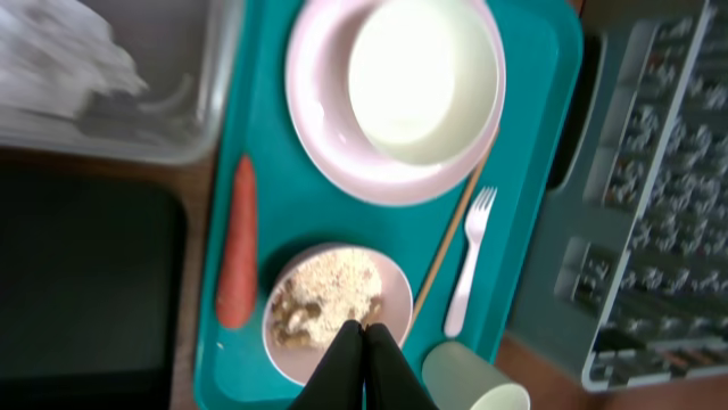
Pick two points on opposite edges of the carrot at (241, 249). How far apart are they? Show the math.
True span ≈ 12.2 cm
Edges: (232, 328), (252, 167)
Span in the image = √((252 − 232)² + (328 − 167)²) = 162 px
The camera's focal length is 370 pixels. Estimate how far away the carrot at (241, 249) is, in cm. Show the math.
Distance = focal length × true span ÷ span in the image = 370 × 12.2 ÷ 162 = 27.9 cm
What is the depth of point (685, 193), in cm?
44.5
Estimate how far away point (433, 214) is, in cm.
34.4
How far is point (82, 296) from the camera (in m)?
0.259
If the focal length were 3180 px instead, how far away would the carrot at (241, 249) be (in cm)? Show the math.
Distance = focal length × true span ÷ span in the image = 3180 × 12.2 ÷ 162 = 239.5 cm
